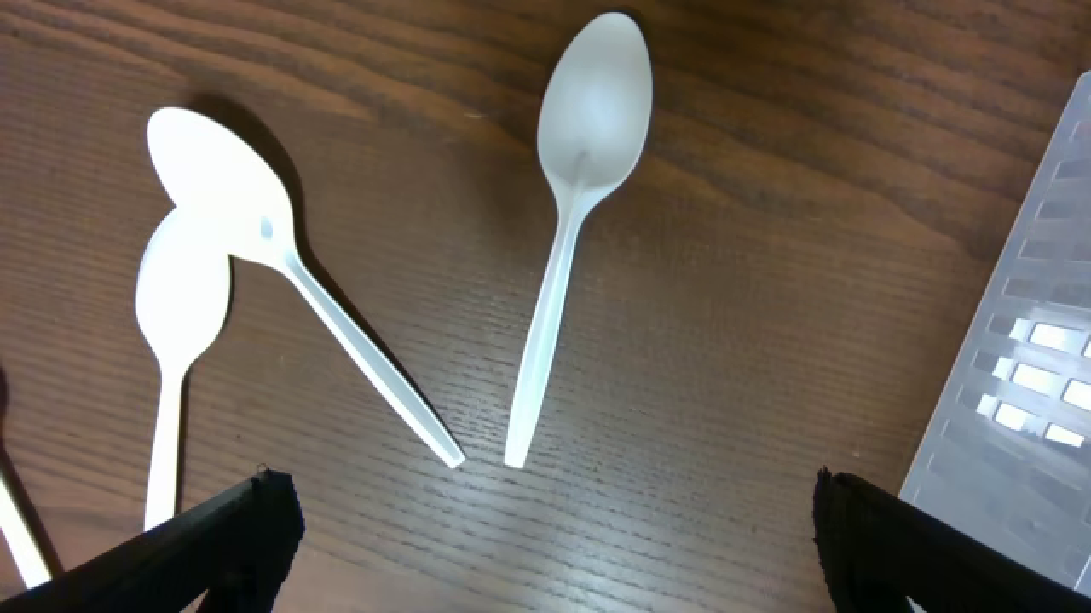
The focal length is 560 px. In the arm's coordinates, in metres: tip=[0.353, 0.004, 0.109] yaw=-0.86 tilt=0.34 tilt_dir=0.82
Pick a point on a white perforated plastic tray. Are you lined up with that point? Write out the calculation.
White perforated plastic tray: pixel (998, 477)
Where the gripper would land: (559, 357)
Gap right in the picture ≈ 0.141 m
Gap up in the picture ≈ -0.029 m
Picture right, in the arm's axes = (cos(yaw), sin(yaw)) = (cos(-0.86), sin(-0.86)) = (0.652, -0.758)
Picture up, in the arm's axes = (-sin(yaw), cos(yaw)) = (0.758, 0.652)
Move = gap right · picture right + gap up · picture up = 0.141 · (0.652, -0.758) + (-0.029) · (0.758, 0.652) = (0.070, -0.126) m
Goal = tip + move = (0.353, 0.004) + (0.070, -0.126) = (0.423, -0.122) m
Length of the move = √(0.070² + (-0.126)²) = 0.144 m
Lined up (within 0.02 m)? 0.144 ≥ 0.02, so no
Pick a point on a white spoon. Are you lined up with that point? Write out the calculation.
White spoon: pixel (183, 281)
Where the gripper would land: (559, 357)
Gap right in the picture ≈ -0.149 m
Gap up in the picture ≈ 0.028 m
Picture right, in the arm's axes = (cos(yaw), sin(yaw)) = (cos(-0.86), sin(-0.86)) = (0.652, -0.758)
Picture up, in the arm's axes = (-sin(yaw), cos(yaw)) = (0.758, 0.652)
Move = gap right · picture right + gap up · picture up = -0.149 · (0.652, -0.758) + 0.028 · (0.758, 0.652) = (-0.076, 0.131) m
Goal = tip + move = (0.353, 0.004) + (-0.076, 0.131) = (0.277, 0.135) m
Length of the move = √((-0.076)² + 0.131²) = 0.151 m
Lined up (within 0.02 m)? 0.151 ≥ 0.02, so no
